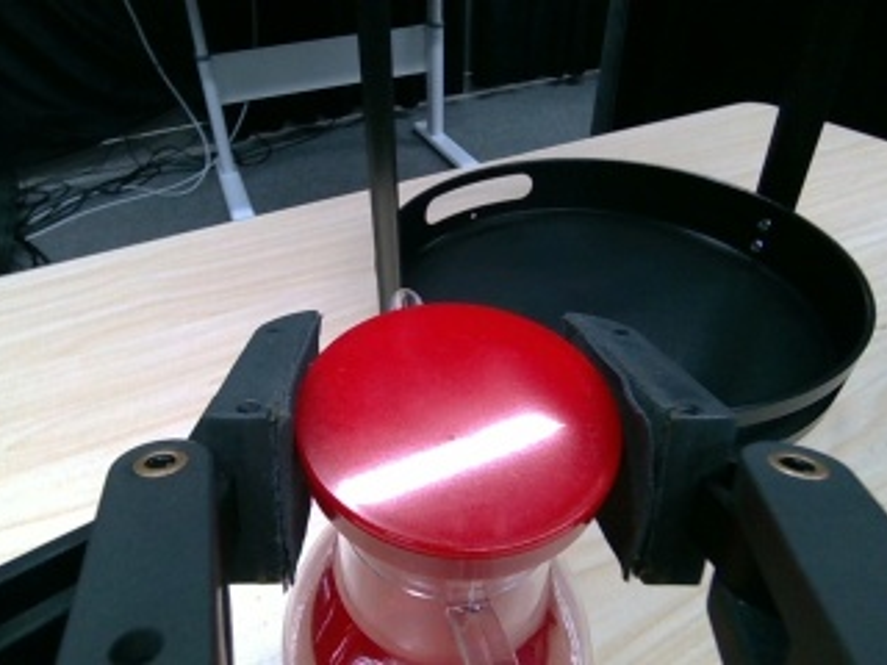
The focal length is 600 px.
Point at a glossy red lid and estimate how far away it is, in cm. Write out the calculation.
Pixel: (458, 419)
Edge pixels: (297, 432), (619, 432)
Apparent size = 619 - 297 = 322 px
Physical size ~ 4.3 cm
Distance from the camera = focal length * physical size / apparent size = 600 * 4.3 / 322 = 8.0 cm
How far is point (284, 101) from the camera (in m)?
2.158
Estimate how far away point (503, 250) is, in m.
0.405
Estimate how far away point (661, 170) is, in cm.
40.4
